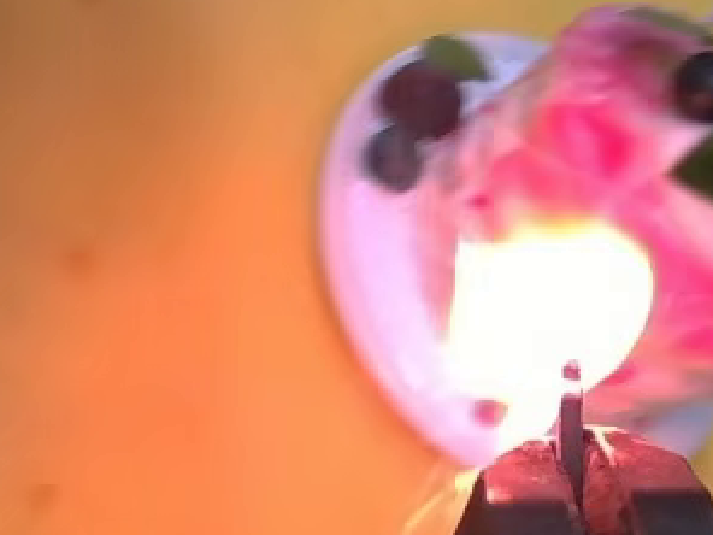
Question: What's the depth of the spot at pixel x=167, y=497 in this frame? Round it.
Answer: 0.18 meters

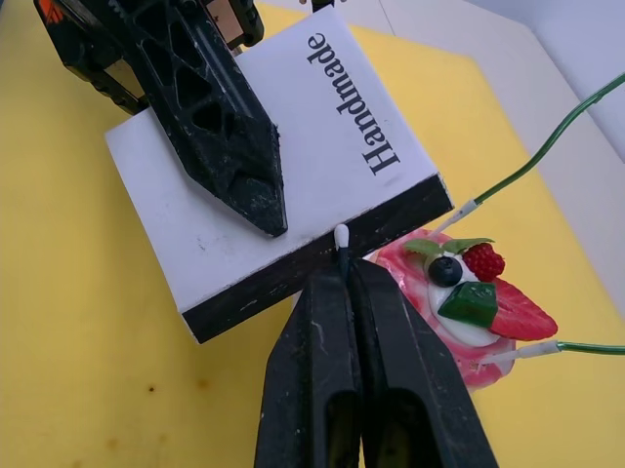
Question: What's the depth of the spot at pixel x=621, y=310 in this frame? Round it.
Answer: 0.37 meters

